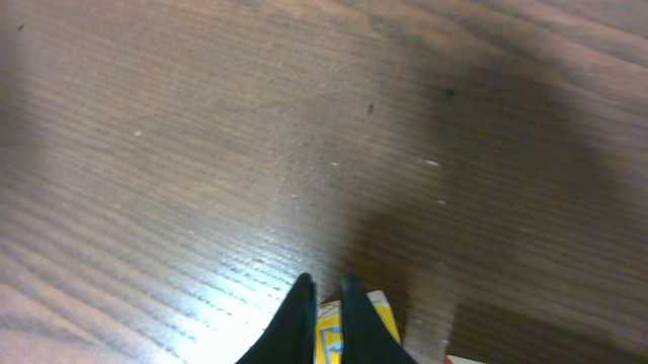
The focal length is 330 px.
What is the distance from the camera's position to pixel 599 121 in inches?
5.70

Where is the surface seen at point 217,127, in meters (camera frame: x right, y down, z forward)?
(-0.051, -0.026, 0.162)

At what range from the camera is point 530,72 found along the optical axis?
5.98 inches

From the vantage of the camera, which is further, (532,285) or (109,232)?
(109,232)

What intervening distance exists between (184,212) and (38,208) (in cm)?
7.8

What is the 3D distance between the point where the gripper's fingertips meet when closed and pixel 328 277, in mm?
50

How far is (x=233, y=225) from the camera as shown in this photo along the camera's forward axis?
0.153m

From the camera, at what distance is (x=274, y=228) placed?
0.494 ft

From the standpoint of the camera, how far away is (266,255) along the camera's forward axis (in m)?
0.149

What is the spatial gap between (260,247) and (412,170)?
3.04 inches

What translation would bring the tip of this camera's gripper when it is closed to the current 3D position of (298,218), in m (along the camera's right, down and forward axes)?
(-0.010, -0.017, 0.056)

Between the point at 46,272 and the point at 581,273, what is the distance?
24.3cm

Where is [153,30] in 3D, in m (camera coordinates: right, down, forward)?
(-0.090, -0.081, 0.175)

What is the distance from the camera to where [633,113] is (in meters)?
0.144

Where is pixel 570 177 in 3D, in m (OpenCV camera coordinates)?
(0.109, -0.001, 0.142)

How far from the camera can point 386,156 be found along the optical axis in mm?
151

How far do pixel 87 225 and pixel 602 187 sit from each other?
0.779 ft

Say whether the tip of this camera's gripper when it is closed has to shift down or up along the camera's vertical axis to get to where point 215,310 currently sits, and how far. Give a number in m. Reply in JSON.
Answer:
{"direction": "down", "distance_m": 0.024}

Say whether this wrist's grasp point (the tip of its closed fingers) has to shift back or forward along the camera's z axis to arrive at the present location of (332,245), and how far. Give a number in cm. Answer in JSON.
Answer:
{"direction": "forward", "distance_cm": 5.2}

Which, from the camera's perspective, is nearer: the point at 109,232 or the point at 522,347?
the point at 522,347

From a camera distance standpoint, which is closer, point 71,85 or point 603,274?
point 603,274

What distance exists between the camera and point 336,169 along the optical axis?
0.152 m

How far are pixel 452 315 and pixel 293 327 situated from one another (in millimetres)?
99

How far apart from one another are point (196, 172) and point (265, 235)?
0.046 meters

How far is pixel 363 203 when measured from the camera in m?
0.149
